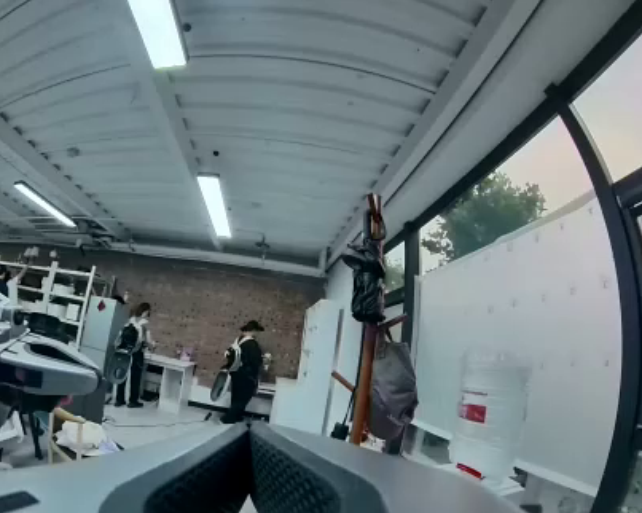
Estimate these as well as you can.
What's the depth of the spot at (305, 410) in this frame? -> It's about 2496 mm away.
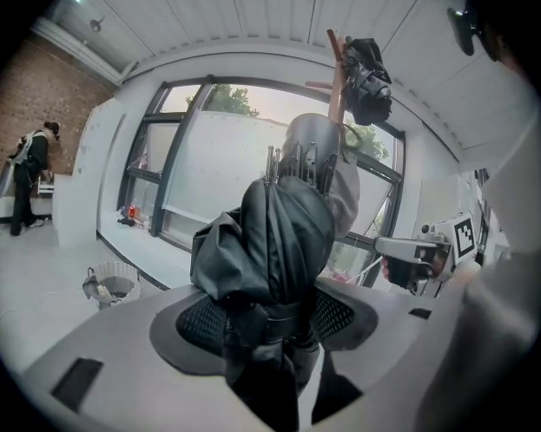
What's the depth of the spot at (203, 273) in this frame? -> It's about 77 mm away.
